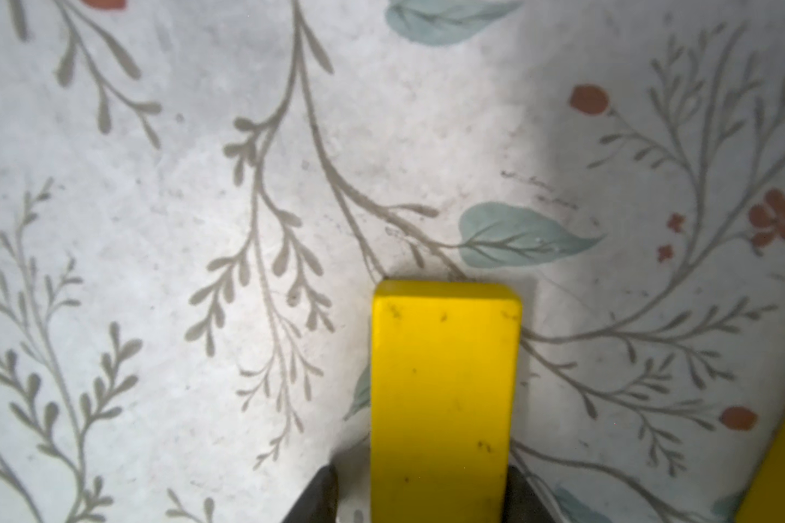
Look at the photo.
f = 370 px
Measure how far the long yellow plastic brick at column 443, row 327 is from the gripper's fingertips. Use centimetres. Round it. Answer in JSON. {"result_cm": 5}
